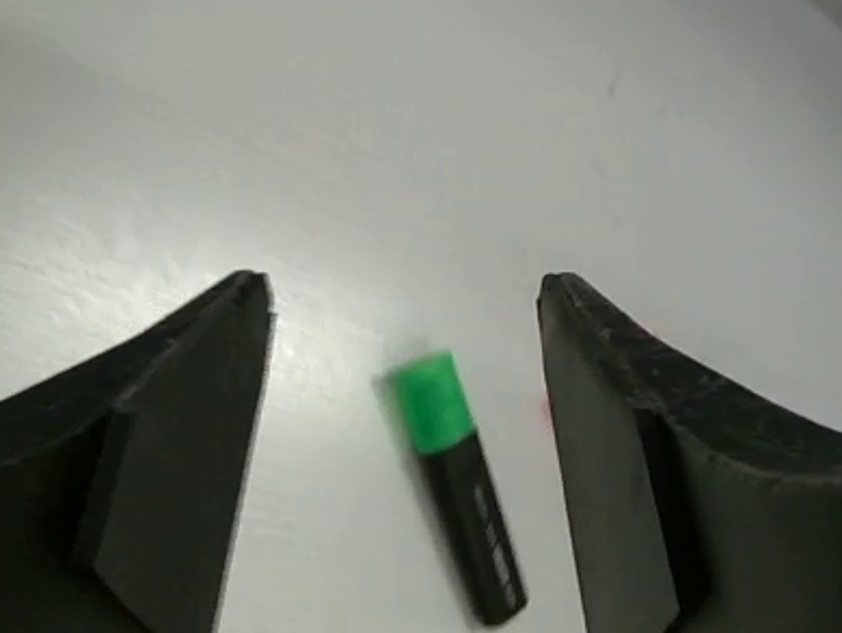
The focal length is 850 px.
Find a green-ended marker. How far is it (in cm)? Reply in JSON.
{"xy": [447, 443], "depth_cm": 32.1}
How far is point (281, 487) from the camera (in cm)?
29.2
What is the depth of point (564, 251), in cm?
40.8
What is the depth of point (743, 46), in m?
0.57
